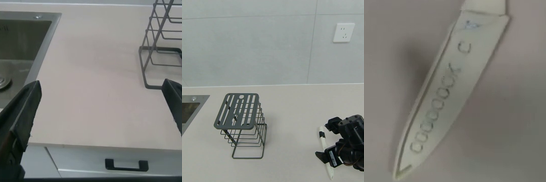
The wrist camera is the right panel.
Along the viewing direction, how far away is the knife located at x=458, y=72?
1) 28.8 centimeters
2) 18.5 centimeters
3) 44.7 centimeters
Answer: 2
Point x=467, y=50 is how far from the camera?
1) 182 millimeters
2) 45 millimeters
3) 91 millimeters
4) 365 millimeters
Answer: 1
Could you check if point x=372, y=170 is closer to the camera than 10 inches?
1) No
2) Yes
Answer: 2
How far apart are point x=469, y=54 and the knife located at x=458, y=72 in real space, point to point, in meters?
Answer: 0.013 meters
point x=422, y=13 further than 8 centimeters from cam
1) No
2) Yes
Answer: 2
